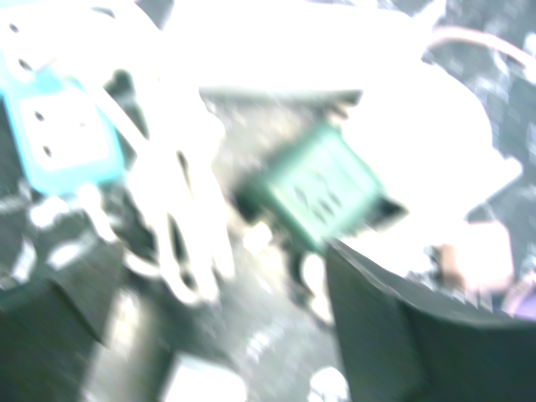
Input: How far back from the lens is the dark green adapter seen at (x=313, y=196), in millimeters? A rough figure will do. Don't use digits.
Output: one hundred ninety-five millimetres
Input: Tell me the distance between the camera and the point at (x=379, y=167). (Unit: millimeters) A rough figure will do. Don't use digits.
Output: two hundred thirteen millimetres
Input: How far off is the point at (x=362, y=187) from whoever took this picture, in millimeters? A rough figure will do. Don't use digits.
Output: two hundred three millimetres
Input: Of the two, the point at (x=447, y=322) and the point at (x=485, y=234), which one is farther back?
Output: the point at (x=485, y=234)
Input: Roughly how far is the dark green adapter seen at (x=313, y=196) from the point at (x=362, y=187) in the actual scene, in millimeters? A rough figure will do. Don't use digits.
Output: twenty-nine millimetres
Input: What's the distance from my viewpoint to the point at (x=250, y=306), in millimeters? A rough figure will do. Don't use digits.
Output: two hundred forty millimetres
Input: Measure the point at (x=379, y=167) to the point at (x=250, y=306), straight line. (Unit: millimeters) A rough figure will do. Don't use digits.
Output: one hundred twenty millimetres
